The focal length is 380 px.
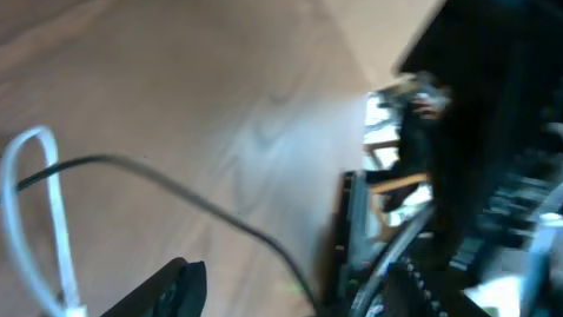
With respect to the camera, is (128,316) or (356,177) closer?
(128,316)

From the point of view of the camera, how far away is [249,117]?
0.446 m

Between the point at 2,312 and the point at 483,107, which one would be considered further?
the point at 2,312

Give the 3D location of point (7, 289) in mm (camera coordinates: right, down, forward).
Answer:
(-147, 70, 212)

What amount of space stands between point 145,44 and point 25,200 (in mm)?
171

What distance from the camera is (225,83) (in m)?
0.426

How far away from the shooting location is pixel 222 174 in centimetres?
38.0

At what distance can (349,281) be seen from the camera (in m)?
0.484

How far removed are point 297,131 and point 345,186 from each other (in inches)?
5.25

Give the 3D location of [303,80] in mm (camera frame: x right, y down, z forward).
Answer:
(35, -123, 600)

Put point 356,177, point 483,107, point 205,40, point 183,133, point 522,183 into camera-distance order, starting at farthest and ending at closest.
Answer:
point 356,177
point 205,40
point 183,133
point 483,107
point 522,183

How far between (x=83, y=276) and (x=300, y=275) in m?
0.258

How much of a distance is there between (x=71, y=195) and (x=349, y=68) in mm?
659

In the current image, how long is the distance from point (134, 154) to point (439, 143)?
0.764ft

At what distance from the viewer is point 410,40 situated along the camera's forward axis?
815 mm

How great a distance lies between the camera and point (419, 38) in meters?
0.153

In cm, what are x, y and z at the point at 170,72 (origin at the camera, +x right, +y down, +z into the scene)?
(-10.3, -8.0, 35.7)

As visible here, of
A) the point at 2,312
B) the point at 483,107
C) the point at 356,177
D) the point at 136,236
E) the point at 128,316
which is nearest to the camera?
the point at 128,316

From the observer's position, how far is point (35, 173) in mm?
238

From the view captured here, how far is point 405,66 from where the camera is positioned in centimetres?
16.8

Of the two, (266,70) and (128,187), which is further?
(266,70)

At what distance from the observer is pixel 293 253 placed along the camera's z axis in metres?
0.448

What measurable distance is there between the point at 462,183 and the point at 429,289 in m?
0.068
